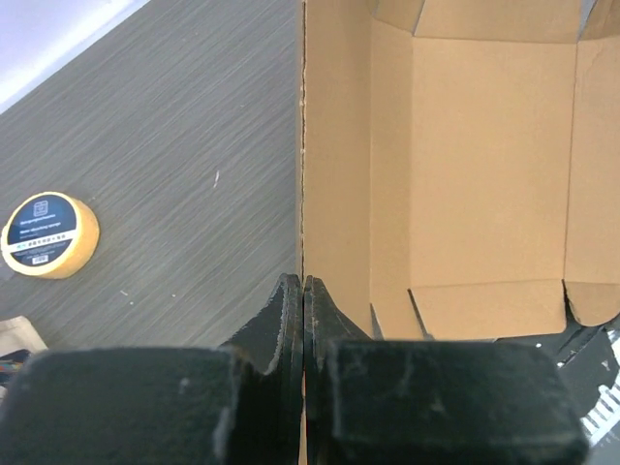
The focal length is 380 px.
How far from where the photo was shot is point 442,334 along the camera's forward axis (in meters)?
0.38

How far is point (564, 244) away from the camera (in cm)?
40.1

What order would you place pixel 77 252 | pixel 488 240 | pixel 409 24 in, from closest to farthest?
pixel 409 24 → pixel 488 240 → pixel 77 252

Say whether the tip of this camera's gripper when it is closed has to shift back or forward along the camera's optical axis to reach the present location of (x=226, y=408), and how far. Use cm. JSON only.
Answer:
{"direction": "back", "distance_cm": 11.8}

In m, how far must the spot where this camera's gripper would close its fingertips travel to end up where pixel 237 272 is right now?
0.33

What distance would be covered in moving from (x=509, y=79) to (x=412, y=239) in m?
0.19

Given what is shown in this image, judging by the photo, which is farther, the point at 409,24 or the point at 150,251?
the point at 150,251

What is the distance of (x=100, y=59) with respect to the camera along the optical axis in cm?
57.8

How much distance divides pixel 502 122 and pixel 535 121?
0.04 meters

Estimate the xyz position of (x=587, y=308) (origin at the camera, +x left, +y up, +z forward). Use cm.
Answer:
(-28.9, -7.7, 39.2)

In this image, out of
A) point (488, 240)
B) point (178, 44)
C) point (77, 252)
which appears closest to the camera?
point (488, 240)

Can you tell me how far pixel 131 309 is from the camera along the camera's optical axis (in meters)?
0.47

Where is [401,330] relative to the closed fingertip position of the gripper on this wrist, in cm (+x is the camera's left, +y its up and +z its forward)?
(-9.2, -7.6, 22.4)

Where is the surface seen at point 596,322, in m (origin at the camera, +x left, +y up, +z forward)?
(-0.294, -0.090, 0.388)

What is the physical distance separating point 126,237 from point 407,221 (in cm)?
35.8

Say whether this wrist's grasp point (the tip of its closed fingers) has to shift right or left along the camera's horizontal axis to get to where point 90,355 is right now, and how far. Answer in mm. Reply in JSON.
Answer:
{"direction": "left", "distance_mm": 16}

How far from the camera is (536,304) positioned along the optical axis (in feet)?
1.31

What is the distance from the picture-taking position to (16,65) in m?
0.58

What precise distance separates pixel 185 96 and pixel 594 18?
48.9 centimetres

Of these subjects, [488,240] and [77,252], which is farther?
[77,252]

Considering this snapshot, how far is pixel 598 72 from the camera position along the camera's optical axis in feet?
1.25

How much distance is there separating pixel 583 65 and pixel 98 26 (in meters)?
0.67

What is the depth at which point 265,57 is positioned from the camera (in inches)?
21.44

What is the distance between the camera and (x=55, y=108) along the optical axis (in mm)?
564

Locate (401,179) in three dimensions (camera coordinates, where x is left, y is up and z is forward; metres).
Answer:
(-0.089, 0.054, 0.372)

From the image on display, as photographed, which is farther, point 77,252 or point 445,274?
point 77,252

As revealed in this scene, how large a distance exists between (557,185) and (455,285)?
0.15 metres
